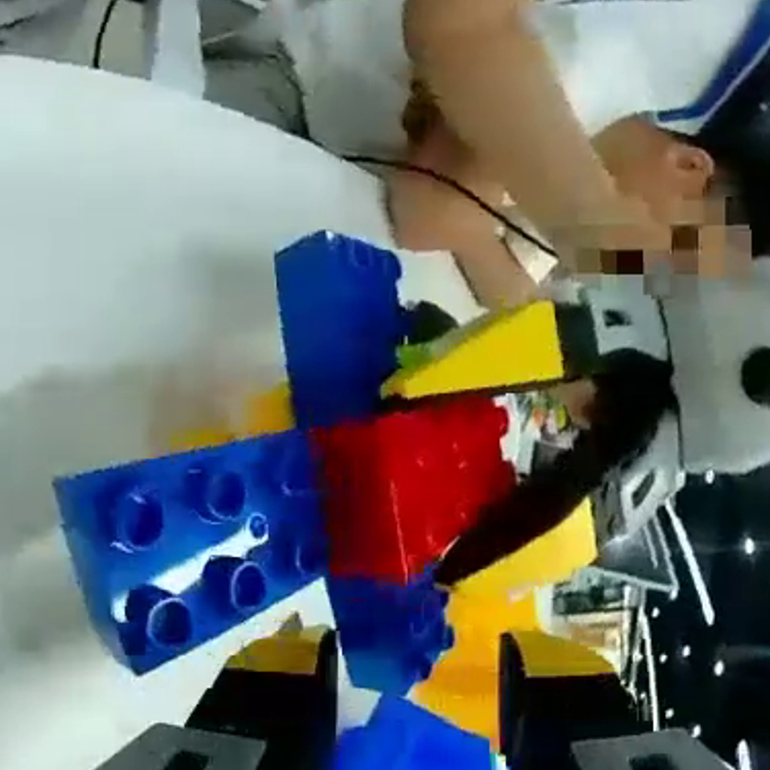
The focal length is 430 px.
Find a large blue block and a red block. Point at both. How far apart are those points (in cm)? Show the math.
Large blue block: at (396, 631), depth ≈ 10.0 cm
Red block: at (410, 478), depth ≈ 8.5 cm
Difference in the image plane ≈ 4.1 cm
Depth difference = 10.0 - 8.5 = 1.5 cm
Total distance = √(difference in the image plane² + depth difference²) = √(4.1² + 1.5²) = 4.4 cm
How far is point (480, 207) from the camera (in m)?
0.34
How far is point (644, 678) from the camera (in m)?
4.04
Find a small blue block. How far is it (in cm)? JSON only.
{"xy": [136, 519], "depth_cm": 5.2}
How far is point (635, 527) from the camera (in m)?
0.14
